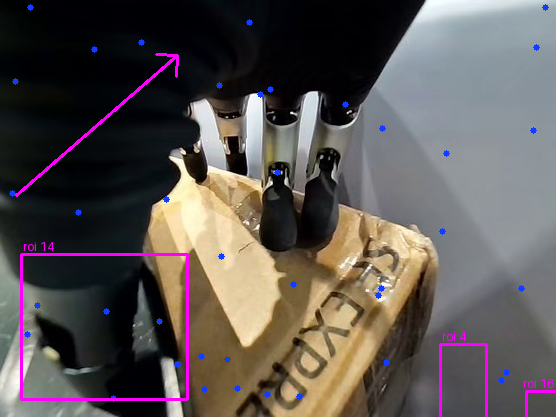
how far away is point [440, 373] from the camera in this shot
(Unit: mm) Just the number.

133

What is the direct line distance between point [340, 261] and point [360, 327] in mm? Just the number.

26

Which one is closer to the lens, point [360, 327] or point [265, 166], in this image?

point [360, 327]

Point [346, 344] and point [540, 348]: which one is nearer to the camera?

point [346, 344]

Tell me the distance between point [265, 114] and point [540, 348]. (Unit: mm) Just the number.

160

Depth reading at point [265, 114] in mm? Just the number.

112

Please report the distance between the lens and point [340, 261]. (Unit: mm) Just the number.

113

